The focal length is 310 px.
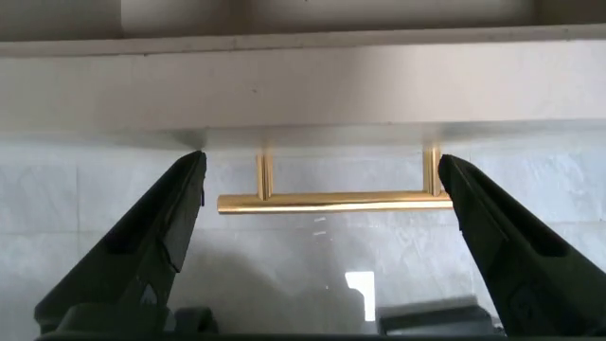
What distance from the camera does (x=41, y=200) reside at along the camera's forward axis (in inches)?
22.84
